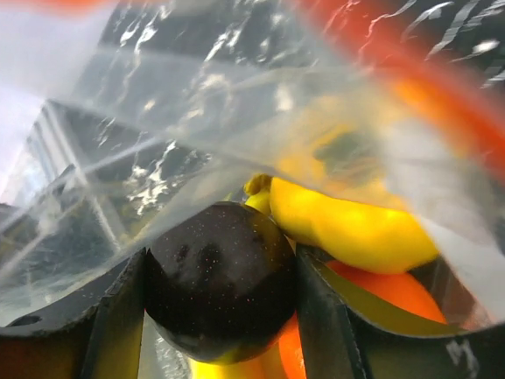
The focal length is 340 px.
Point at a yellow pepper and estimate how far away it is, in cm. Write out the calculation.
Pixel: (375, 239)
Edge pixels: (343, 261), (358, 203)
Size in pixels = √((358 − 343)² + (261 − 203)²) = 60 px
Actual size ≈ 2.4 cm
Depth = focal length × actual size / size in pixels = 340 × 2.4 / 60 = 13.6 cm
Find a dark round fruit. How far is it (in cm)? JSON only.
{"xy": [220, 289], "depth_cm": 11.9}
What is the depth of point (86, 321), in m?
0.077
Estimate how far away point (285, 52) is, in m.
0.262
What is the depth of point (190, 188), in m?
0.306
